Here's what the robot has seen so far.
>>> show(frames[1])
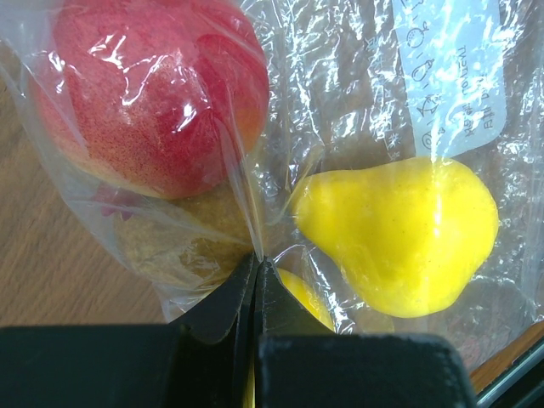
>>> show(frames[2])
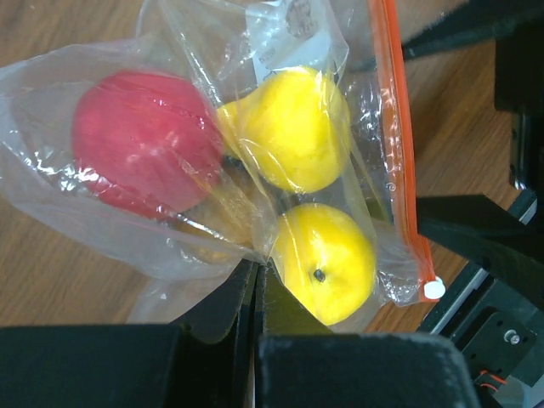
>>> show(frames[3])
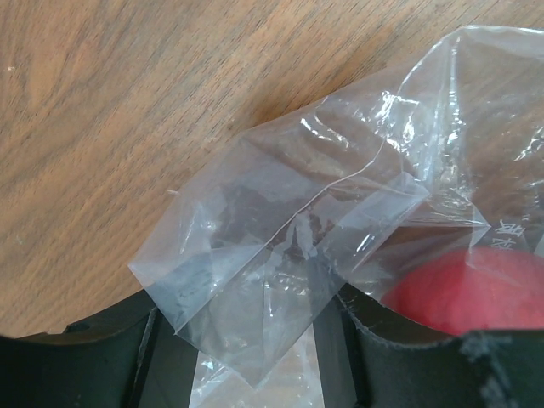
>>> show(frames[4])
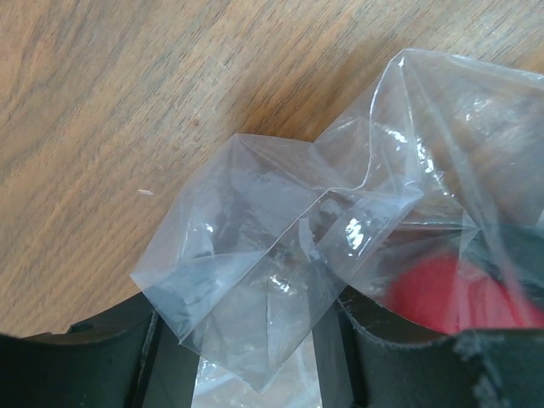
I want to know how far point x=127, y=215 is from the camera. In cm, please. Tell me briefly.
It's roughly 14.8 centimeters from the lens.
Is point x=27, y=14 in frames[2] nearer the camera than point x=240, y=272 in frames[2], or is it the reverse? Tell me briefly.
Point x=240, y=272 in frames[2] is nearer.
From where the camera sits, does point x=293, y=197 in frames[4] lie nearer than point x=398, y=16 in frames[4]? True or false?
False
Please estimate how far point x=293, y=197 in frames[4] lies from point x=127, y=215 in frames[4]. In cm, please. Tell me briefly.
roughly 7.6 centimeters
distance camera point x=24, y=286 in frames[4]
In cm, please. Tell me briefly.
Roughly 17.4 centimeters.
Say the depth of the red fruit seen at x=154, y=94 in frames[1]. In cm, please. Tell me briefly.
11.1 centimeters, roughly.
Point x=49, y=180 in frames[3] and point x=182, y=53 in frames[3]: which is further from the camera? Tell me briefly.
Point x=49, y=180 in frames[3] is farther.
